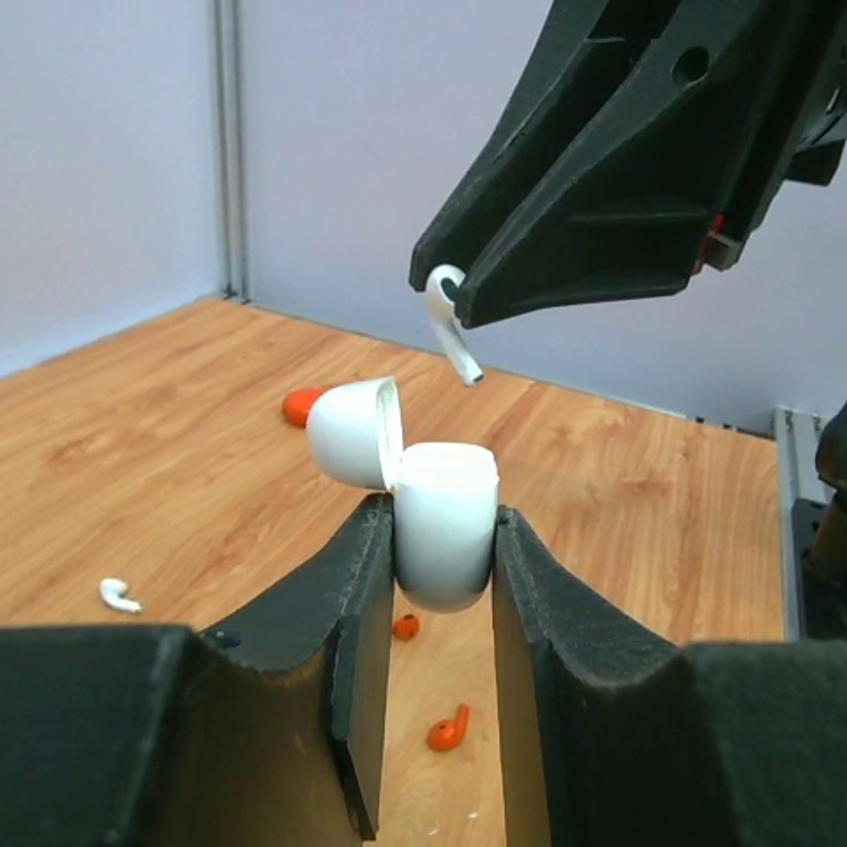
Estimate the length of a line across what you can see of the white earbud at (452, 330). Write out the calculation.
True size ≈ 3.1 cm
Edges: (441, 265), (462, 380)
Apparent size = sqrt((462 - 441)^2 + (380 - 265)^2) = 117 px
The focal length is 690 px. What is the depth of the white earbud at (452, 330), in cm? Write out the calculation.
Depth = focal length * true size / apparent size = 690 * 3.1 / 117 = 18.3 cm
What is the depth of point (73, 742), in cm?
3.2
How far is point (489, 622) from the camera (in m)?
0.44
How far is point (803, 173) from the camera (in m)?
0.27
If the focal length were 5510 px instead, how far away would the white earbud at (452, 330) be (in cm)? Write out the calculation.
Depth = focal length * true size / apparent size = 5510 * 3.1 / 117 = 146.0 cm
